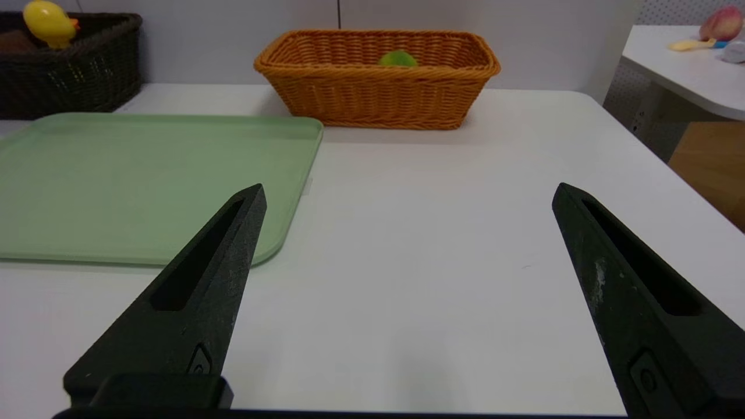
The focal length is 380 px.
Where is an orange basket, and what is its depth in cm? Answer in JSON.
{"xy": [337, 89], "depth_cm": 45.0}
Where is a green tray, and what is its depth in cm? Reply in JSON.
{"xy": [117, 179], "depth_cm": 39.5}
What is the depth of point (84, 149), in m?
0.446
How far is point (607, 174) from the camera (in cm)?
40.9
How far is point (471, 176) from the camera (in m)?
0.407
